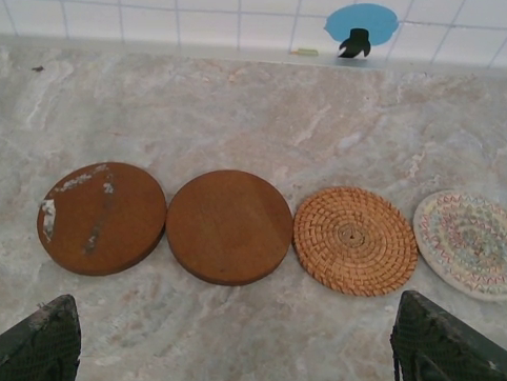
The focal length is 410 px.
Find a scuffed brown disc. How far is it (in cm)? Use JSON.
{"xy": [101, 217], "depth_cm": 35.2}
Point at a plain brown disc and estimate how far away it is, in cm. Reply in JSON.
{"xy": [229, 226], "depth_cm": 35.2}
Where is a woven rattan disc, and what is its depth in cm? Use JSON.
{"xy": [355, 240], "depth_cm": 35.5}
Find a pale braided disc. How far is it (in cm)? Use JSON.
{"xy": [475, 243], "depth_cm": 35.6}
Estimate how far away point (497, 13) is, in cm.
49.6
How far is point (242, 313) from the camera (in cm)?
31.8
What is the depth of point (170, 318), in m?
0.314
